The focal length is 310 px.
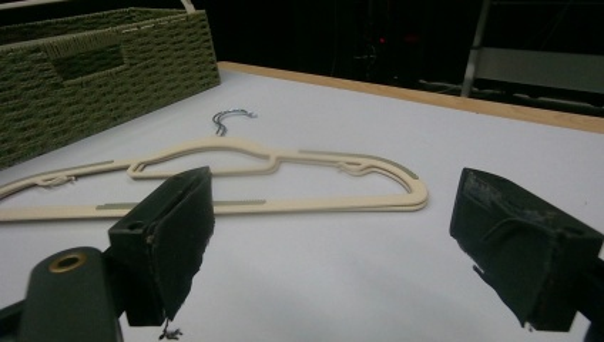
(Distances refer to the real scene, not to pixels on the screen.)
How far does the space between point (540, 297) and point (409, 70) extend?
6.322 feet

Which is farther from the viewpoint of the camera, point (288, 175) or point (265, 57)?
point (265, 57)

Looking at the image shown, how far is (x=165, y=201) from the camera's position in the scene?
0.074m

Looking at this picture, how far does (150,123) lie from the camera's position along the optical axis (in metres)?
0.432

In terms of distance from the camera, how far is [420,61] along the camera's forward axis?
1668mm

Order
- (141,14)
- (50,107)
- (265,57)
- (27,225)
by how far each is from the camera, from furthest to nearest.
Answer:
(265,57)
(141,14)
(50,107)
(27,225)

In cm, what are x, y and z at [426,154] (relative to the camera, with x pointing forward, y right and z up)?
(31.7, 12.8, 1.6)

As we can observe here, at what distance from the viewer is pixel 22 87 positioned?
345 mm

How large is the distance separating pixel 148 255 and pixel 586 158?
0.376 meters

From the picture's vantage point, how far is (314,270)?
212 millimetres

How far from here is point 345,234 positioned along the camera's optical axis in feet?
0.773

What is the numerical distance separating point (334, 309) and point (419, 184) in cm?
13.5

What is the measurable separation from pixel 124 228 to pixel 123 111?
0.437m

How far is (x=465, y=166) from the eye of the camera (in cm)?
29.6

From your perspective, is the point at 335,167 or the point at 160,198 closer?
the point at 160,198

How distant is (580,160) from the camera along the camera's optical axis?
0.947 feet

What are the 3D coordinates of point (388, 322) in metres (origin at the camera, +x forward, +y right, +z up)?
(0.177, 0.050, -0.088)
